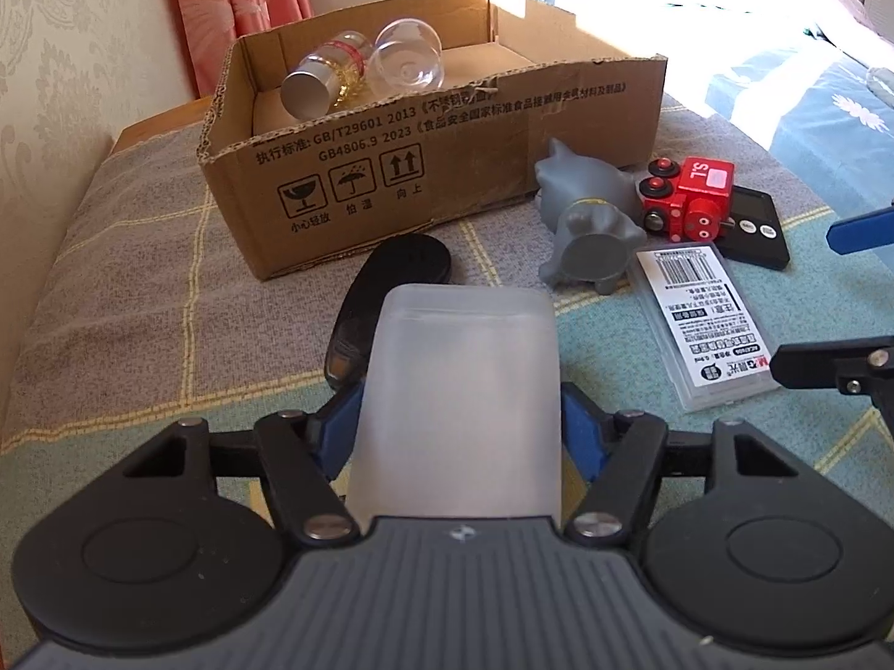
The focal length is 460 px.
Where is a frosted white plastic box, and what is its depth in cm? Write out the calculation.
Pixel: (462, 399)
Opposite edges: (362, 406), (560, 406)
Span in pixels = 560 − 362 = 198 px
Real span ≈ 5.2 cm
Distance from the camera = focal length × real span / span in pixels = 460 × 5.2 / 198 = 12.1 cm
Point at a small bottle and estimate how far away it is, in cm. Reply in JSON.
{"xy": [326, 75], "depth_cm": 28.6}
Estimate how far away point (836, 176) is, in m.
0.495
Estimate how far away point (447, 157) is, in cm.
21.8
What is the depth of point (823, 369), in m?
0.121
